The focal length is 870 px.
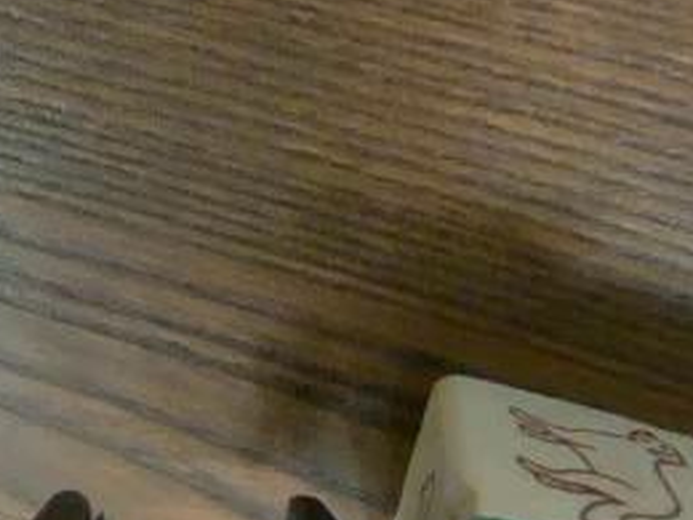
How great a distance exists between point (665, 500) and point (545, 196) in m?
0.03

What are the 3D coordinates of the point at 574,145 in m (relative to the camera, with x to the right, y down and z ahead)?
(0.023, -0.012, 0.097)

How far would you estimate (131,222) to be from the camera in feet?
0.33

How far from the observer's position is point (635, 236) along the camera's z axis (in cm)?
9.9

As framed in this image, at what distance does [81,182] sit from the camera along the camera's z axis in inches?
3.93

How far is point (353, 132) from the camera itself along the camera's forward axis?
0.10m

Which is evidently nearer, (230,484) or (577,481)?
(577,481)

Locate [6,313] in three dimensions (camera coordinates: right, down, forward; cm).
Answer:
(-4.3, 0.7, 10.5)

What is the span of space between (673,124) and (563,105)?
0.01 metres

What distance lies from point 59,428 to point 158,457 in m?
0.01

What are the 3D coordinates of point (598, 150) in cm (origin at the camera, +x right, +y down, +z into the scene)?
(2.6, -1.2, 9.7)

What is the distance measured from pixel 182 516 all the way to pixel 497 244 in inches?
2.06

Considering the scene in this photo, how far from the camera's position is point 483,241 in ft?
0.33

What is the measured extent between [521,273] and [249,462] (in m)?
0.04

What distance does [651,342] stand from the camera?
103mm

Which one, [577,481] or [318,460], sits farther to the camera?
[318,460]

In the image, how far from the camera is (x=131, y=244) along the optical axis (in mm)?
102

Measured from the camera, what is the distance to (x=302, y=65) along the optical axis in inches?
3.76

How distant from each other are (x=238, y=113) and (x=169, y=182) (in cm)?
1.2

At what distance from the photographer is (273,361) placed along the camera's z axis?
0.10 meters
